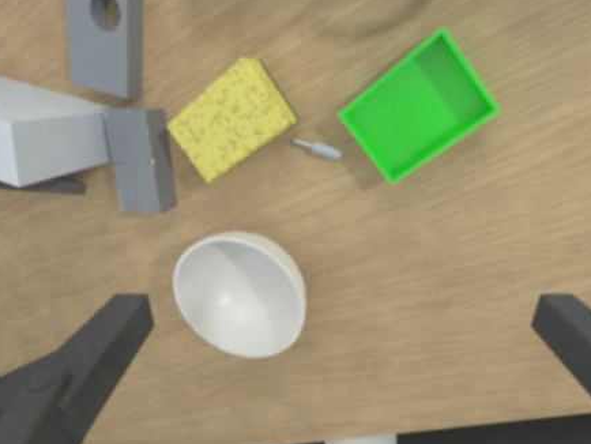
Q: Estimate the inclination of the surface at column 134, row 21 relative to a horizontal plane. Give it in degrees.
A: 89
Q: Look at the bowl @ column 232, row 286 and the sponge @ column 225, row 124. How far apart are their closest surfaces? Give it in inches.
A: 1.7
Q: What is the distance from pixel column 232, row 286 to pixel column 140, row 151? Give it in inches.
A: 6.2
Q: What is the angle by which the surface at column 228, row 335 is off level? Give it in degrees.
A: 76
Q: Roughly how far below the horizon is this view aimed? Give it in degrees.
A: 62
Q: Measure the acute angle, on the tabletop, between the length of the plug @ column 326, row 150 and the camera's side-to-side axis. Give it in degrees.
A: 15
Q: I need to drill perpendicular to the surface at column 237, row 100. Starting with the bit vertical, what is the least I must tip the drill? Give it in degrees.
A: 0
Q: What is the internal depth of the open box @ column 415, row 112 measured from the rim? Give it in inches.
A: 0.7
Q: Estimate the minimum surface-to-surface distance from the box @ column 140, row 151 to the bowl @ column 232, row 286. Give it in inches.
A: 1.9
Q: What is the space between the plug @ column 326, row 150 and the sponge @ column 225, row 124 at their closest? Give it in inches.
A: 0.4
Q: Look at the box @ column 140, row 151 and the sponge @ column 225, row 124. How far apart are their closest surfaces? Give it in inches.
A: 0.9
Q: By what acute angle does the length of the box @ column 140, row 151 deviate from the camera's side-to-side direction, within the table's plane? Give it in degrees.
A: 90
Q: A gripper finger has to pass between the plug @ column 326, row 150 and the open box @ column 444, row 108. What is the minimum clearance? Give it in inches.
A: 0.8
